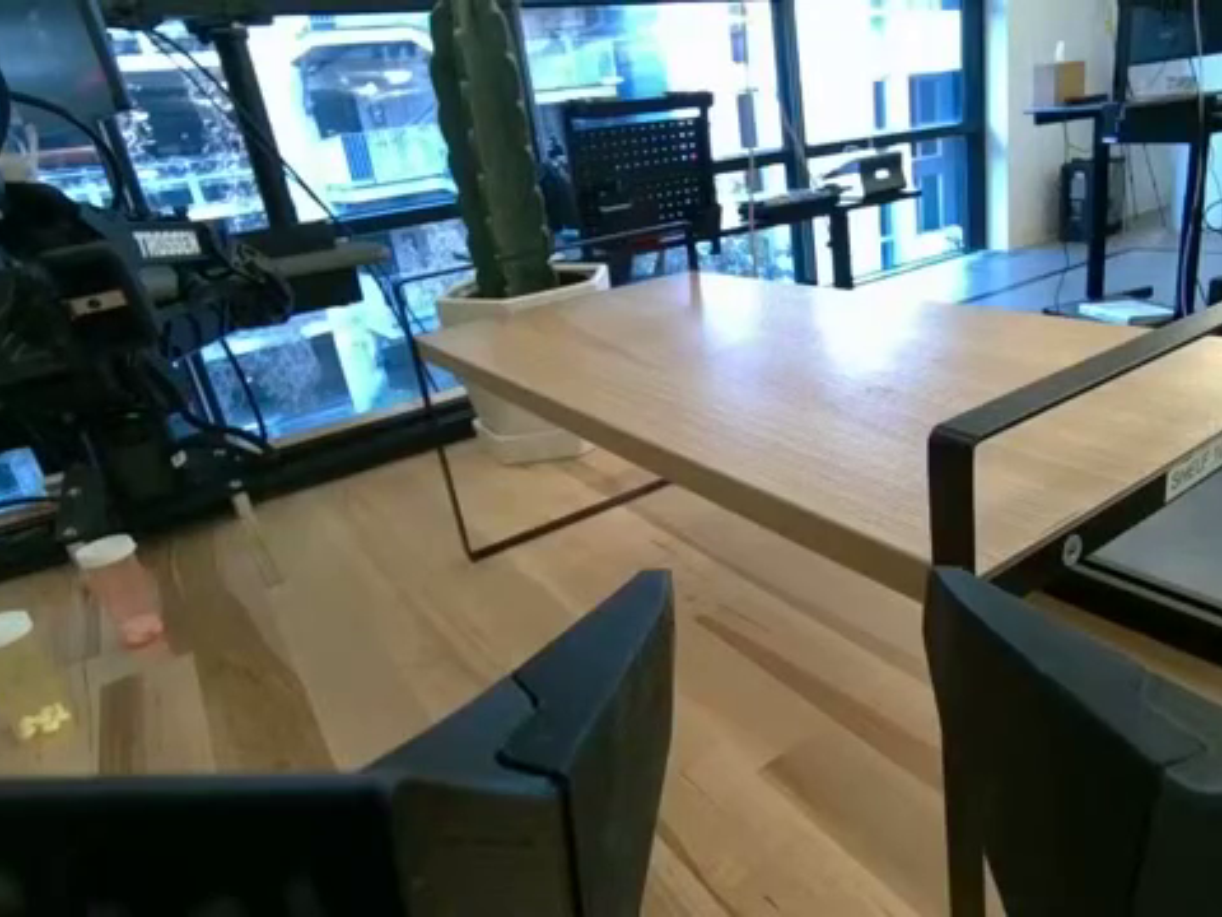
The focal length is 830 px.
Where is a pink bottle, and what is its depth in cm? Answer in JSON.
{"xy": [120, 584], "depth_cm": 46.5}
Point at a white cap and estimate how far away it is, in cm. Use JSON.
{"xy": [1, 627], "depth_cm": 38.6}
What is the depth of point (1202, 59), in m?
3.042
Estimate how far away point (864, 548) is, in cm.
20.1
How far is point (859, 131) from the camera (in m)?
4.504
